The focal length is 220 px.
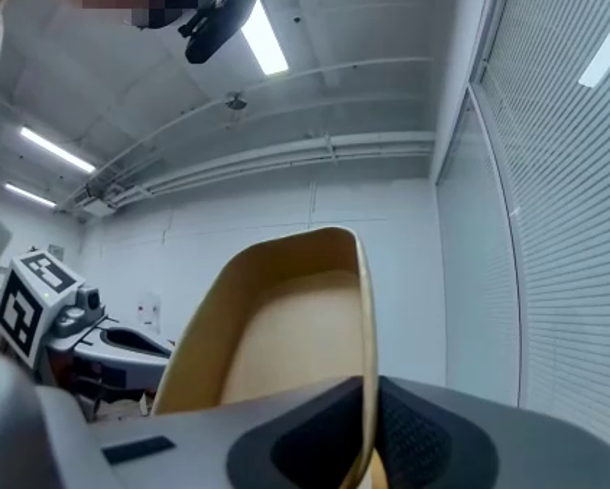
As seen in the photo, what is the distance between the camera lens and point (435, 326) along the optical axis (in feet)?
5.284

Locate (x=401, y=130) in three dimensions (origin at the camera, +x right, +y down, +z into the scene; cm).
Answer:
(101.6, -131.7, 218.4)

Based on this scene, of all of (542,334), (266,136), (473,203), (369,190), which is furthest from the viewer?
(266,136)

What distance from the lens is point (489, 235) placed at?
78.6cm

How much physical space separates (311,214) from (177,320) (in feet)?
7.643

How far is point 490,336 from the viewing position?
2.334ft

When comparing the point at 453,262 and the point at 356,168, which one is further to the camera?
the point at 356,168

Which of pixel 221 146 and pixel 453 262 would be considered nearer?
pixel 453 262

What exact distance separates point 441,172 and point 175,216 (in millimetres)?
3787

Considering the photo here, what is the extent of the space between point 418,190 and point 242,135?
2.442 meters

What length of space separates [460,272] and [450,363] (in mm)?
761

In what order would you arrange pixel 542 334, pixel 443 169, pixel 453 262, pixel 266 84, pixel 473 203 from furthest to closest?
pixel 266 84, pixel 443 169, pixel 453 262, pixel 473 203, pixel 542 334

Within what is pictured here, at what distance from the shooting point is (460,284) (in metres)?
1.192

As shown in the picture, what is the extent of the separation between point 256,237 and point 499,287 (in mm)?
2496

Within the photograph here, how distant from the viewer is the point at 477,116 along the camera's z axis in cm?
81.5

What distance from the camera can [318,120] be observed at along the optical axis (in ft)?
8.460

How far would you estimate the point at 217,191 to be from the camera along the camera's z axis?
129.29 inches

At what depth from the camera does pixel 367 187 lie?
2384mm

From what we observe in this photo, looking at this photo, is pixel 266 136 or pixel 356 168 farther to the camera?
pixel 266 136

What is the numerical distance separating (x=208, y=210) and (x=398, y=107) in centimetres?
285.1

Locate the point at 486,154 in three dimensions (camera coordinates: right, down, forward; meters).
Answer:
(0.823, -0.464, 0.776)

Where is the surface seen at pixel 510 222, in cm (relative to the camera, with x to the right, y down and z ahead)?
(75.8, -10.8, 59.1)

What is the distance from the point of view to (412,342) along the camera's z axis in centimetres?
166.1
